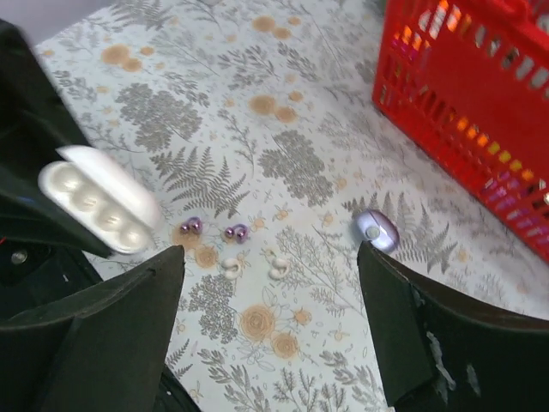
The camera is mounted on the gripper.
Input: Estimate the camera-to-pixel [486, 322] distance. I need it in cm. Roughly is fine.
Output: 7
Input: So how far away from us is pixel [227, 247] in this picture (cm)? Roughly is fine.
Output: 44
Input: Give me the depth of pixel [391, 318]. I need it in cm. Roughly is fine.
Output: 11
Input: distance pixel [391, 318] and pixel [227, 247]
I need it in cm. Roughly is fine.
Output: 35
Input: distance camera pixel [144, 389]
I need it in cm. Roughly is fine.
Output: 10
